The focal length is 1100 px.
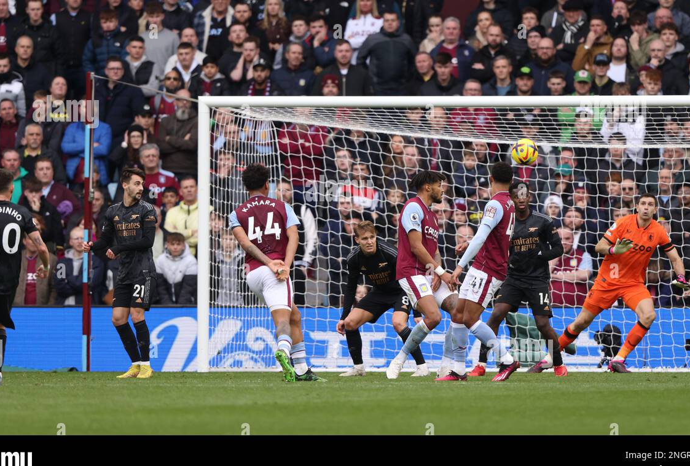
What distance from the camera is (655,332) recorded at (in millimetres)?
14007

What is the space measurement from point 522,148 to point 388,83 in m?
5.48

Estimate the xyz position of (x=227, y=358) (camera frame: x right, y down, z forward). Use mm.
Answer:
(-1480, 1588, 13862)

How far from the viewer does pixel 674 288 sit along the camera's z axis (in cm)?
1456

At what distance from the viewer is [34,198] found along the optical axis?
1572 centimetres

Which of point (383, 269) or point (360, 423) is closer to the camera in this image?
point (360, 423)

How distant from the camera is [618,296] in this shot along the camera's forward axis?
12.6 metres

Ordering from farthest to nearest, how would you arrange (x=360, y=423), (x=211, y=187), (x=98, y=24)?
1. (x=98, y=24)
2. (x=211, y=187)
3. (x=360, y=423)

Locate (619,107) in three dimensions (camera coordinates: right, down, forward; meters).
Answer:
(3.51, -1.61, 14.08)

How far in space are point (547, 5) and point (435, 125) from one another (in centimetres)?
462

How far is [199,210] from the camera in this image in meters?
12.9

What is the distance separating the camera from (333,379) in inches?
451

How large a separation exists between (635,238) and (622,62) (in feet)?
16.5

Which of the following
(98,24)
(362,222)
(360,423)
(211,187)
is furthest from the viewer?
(98,24)

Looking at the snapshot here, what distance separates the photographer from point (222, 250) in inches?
566

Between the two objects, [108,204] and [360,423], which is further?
[108,204]

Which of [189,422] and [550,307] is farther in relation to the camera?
[550,307]

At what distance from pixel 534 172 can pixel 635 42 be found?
3.26 meters

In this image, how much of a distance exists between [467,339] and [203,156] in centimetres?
409

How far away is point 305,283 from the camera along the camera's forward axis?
14.7 metres

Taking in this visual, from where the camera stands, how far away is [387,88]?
1717cm

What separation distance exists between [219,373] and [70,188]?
5522 mm

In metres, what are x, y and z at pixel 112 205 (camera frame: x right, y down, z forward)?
(-2.52, -0.29, 11.86)
